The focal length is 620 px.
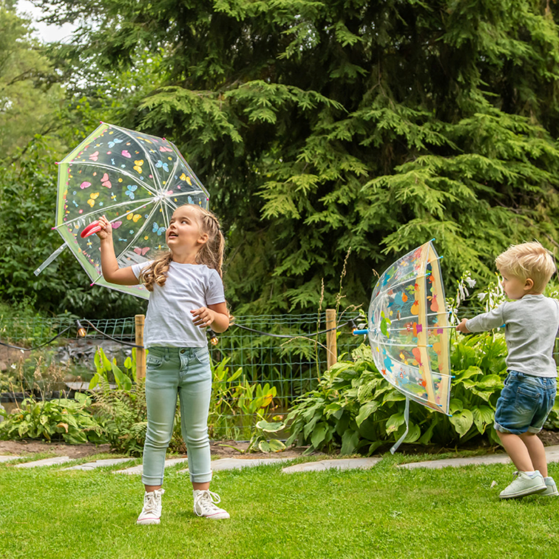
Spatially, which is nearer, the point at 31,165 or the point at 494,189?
the point at 494,189

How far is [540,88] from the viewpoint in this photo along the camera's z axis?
883 centimetres

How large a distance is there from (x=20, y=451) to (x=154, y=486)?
9.98 feet

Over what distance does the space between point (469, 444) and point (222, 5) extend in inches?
228

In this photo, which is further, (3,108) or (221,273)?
(3,108)

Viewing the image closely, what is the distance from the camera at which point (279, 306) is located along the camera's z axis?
8094 mm

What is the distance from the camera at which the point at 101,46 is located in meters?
8.70

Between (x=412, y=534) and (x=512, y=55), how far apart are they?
7.48 meters

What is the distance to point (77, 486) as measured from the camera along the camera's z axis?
12.9ft

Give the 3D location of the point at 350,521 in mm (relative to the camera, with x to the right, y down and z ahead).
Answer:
(329, 1116, 2867)

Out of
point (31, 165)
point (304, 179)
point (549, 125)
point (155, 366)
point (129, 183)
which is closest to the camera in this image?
point (155, 366)

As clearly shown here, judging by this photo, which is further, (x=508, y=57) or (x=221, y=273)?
(x=508, y=57)

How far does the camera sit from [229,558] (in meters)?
2.43

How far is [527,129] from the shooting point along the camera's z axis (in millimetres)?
8211

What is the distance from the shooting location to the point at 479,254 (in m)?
7.41

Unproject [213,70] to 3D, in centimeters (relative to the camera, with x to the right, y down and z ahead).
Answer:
(-88, -278, 824)

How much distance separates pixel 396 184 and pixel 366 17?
2.56m

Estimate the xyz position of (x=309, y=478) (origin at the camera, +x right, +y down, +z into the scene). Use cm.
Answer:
(19, 122, 381)

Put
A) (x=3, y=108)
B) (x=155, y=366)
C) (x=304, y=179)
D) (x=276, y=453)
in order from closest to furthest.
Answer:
(x=155, y=366) → (x=276, y=453) → (x=304, y=179) → (x=3, y=108)

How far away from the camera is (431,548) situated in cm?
249

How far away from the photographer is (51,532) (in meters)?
2.84

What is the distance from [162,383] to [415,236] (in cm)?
476

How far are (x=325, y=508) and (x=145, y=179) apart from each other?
2073 mm
